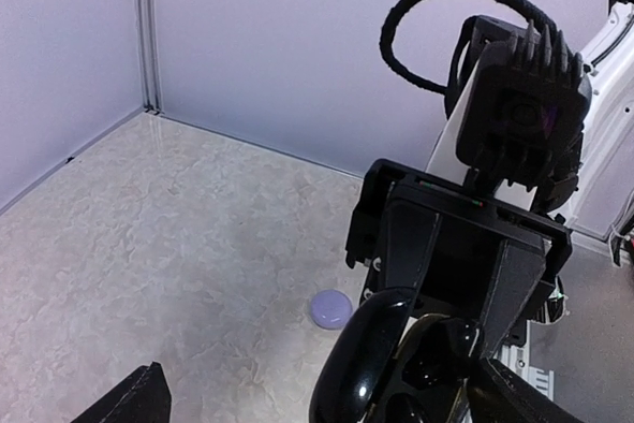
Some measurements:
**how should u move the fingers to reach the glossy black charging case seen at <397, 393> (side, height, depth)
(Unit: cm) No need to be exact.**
2 centimetres right; 0 centimetres down; 0 centimetres back

